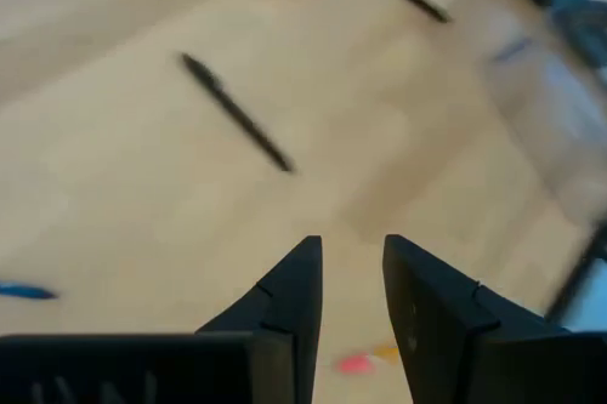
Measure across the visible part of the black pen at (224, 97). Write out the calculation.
Actual span: about 14.7 cm
Edge pixels: (182, 53), (293, 171)
Apparent span = sqrt((293 - 182)^2 + (171 - 53)^2) = 162 px
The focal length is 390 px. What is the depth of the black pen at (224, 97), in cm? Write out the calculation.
Distance = focal length * actual span / apparent span = 390 * 14.7 / 162 = 35.4 cm
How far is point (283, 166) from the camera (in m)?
0.364
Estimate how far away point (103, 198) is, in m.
0.307
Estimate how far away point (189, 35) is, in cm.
36.5
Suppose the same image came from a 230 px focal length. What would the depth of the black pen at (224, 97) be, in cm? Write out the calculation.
Distance = focal length * actual span / apparent span = 230 * 14.7 / 162 = 20.9 cm
